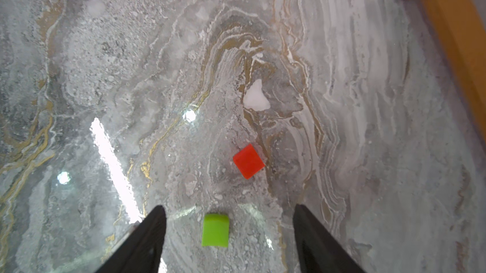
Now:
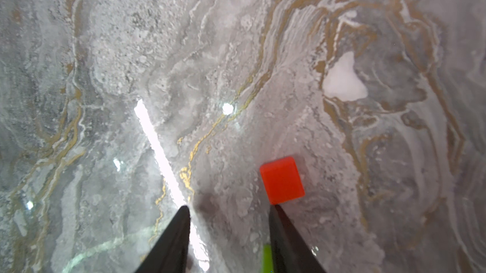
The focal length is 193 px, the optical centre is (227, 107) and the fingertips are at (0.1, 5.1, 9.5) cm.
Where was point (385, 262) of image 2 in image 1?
[283, 216]
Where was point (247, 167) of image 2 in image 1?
[193, 158]
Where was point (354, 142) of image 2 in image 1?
[263, 138]
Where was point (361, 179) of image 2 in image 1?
[267, 162]
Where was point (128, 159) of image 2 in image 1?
[96, 158]
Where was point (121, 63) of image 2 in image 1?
[91, 81]
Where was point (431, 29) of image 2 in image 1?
[304, 67]
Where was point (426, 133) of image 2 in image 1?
[303, 130]
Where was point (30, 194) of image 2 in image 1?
out of view
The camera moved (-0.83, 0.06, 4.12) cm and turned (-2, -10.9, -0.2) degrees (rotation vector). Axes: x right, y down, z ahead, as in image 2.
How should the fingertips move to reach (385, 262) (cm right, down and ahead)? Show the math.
Same point in image 1: (283, 216)
Lens distortion: small
Corrected for the turn = (283, 216) rotated by (2, 10.9, 0.2) degrees = (324, 216)
Shift in x = 324 − 385 = -61 px
Pixels from centre = 324 − 227 = 97 px
Depth = (focal length × move right − pixels from centre × move ahead) ÷ shift = (193 × (-0.83) − 97 × 4.12) ÷ (-61) = (-160.19 − 399.64) ÷ (-61) = -559.83 ÷ (-61) = 9.2 cm
Right of the camera ≈ 7.5 cm
Down from the camera ≈ 6.9 cm
Offset = (right, down, depth) − fingertips = (7.5, 6.9, 9.2) − (0.1, 5.1, 9.5) = (7.4, 1.8, -0.3) cm
Between the fingers? no
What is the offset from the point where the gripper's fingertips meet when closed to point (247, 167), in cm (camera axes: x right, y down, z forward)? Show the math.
Same point in image 1: (193, 158)
Lens distortion: small
Corrected for the turn = (193, 158) rotated by (2, 10.9, 0.2) degrees = (230, 150)
Shift in x = 230 − 247 = -17 px
Pixels from centre = 230 − 227 = 3 px
Depth = (focal length × move right − pixels from centre × move ahead) ÷ shift = (193 × (-0.83) − 3 × 4.12) ÷ (-17) = (-160.19 − 12.36) ÷ (-17) = -172.55 ÷ (-17) = 10.2 cm
Right of the camera ≈ 1.0 cm
Down from the camera ≈ 2.9 cm
Offset = (right, down, depth) − fingertips = (1.0, 2.9, 10.2) − (0.1, 5.1, 9.5) = (0.9, -2.2, 0.7) cm
Between the fingers? maybe
